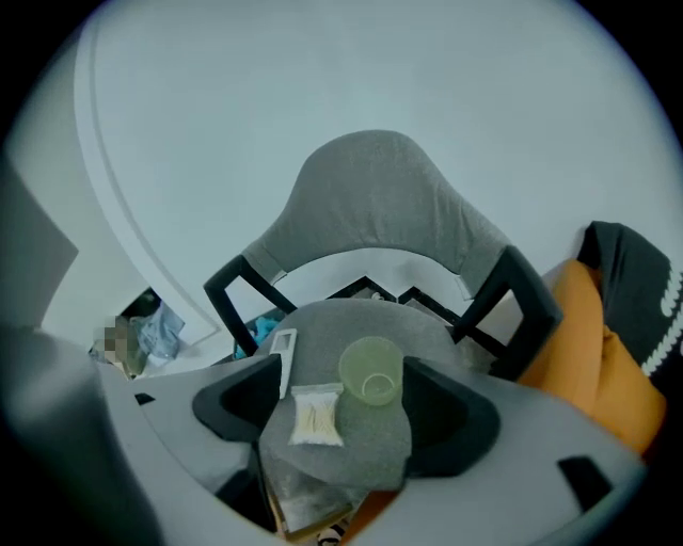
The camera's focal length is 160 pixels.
- Where in the image do you see any bag, and how far from the camera (in millimeters)? Write "NOT_FOUND" for anything that's not in the picture.
= (318, 413), 193 millimetres
- Can the camera see the cup right now?
= Yes.
- Please report the distance between the lens and the spot at (324, 262). Measure in millimeters. Just the number.
= 834
